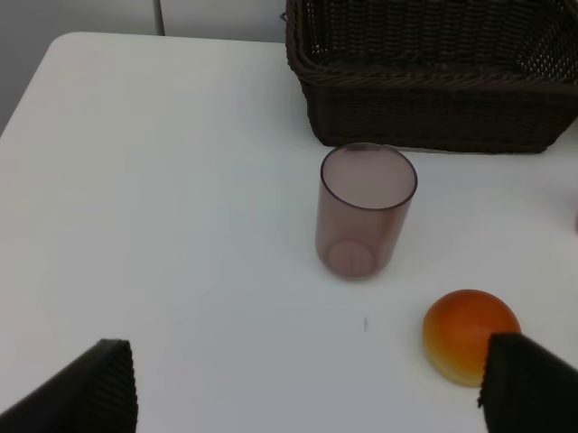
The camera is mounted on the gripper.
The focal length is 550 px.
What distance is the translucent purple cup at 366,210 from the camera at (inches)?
About 14.9in
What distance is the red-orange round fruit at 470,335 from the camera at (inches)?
About 15.0in
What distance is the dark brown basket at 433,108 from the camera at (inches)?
About 19.6in
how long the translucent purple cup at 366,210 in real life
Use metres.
About 0.109m
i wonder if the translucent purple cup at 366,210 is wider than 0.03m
Yes
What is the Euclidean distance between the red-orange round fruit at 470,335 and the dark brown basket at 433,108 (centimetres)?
About 21.3cm
